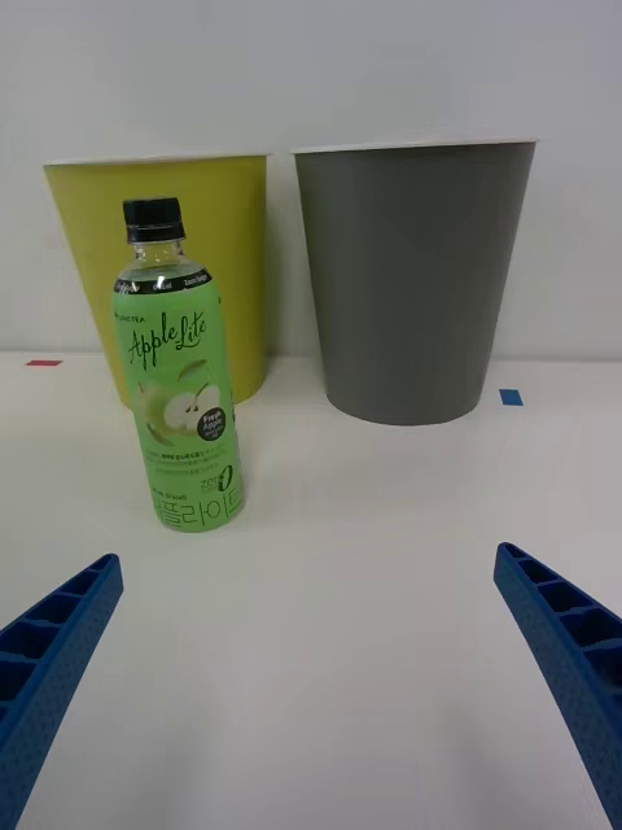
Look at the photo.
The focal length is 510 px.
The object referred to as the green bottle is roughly 204 mm long.
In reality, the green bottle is 59 mm wide.
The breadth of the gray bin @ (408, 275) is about 163 mm.
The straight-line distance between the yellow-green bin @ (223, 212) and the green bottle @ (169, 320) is 187 mm.
